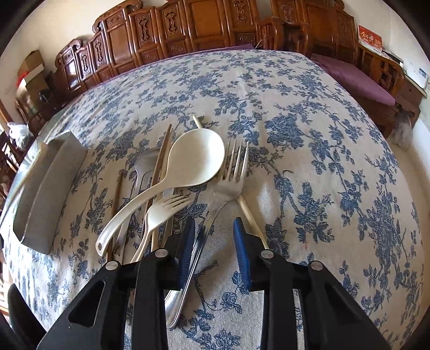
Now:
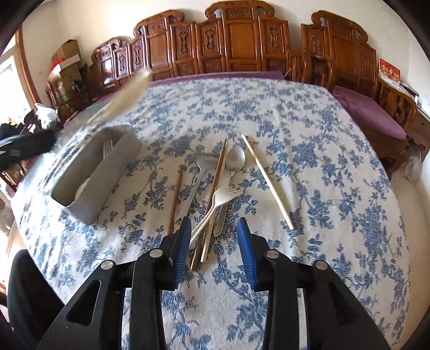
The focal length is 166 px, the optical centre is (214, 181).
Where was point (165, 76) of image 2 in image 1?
[130, 67]
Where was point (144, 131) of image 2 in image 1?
[92, 133]
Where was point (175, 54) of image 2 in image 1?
[137, 43]
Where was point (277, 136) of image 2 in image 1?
[244, 110]
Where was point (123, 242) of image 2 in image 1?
[73, 276]
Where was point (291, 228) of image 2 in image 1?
hidden
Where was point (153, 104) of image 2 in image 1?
[106, 99]
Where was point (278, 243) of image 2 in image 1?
hidden
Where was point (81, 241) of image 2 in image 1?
[44, 273]
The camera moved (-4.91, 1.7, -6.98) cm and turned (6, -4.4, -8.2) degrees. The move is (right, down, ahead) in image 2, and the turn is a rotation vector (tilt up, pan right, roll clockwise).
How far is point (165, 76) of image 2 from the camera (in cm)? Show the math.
In image 1: (130, 67)
Lens distortion: too large to triangulate
Estimated depth ~ 117.9 cm
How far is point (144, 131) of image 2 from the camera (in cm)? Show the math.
In image 1: (92, 133)
Lens distortion: too large to triangulate
Estimated depth ~ 37.1 cm
